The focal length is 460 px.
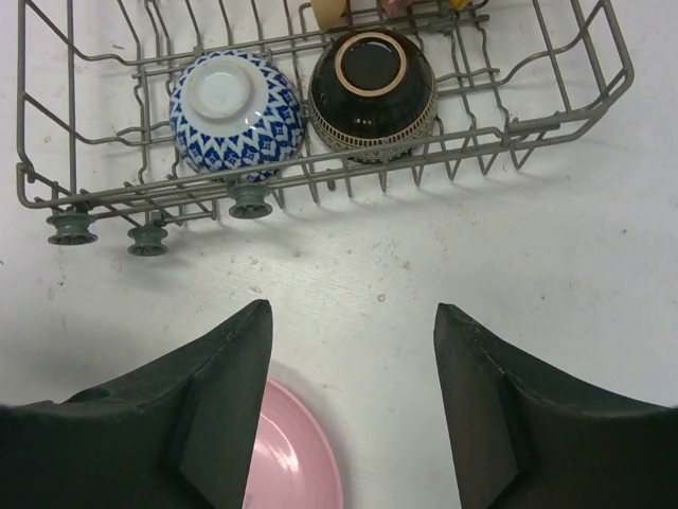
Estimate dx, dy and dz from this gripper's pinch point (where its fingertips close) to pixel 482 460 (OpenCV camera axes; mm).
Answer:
(25, 24, -58)

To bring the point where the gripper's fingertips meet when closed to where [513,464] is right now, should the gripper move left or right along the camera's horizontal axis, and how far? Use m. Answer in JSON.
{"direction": "right", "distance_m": 0.024}

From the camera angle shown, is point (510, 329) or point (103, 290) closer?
point (510, 329)

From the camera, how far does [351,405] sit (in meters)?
0.356

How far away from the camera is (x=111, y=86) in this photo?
0.440 m

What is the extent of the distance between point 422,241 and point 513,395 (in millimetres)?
310

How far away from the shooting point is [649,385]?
1.113 ft

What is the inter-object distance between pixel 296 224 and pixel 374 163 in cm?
8.4

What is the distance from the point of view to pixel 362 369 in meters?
0.361

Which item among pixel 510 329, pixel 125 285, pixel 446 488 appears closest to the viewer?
pixel 446 488

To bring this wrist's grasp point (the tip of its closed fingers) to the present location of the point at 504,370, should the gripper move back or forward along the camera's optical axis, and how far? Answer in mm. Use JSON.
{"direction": "back", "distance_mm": 62}

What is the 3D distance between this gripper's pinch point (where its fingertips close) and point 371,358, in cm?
22.3

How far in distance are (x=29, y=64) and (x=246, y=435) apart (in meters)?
0.491

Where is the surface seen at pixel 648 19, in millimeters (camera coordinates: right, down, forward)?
(290, -219, 410)

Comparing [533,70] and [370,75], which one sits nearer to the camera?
[370,75]

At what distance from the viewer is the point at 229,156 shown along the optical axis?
0.368 m

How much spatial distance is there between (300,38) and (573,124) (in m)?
0.261

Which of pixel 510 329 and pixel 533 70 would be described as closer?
pixel 510 329

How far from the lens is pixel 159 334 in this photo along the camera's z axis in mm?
381

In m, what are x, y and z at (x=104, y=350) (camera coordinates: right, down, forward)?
(-0.191, 0.078, 0.382)

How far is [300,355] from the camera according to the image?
36.8 cm

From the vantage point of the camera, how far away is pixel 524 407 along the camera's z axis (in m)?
0.069

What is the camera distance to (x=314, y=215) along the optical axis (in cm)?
39.4

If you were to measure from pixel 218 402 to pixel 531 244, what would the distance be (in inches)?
13.24

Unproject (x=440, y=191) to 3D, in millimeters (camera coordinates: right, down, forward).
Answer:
(87, -54, 390)

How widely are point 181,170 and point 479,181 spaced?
0.261 m

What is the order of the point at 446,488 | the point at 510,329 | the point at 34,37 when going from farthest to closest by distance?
the point at 34,37 → the point at 510,329 → the point at 446,488
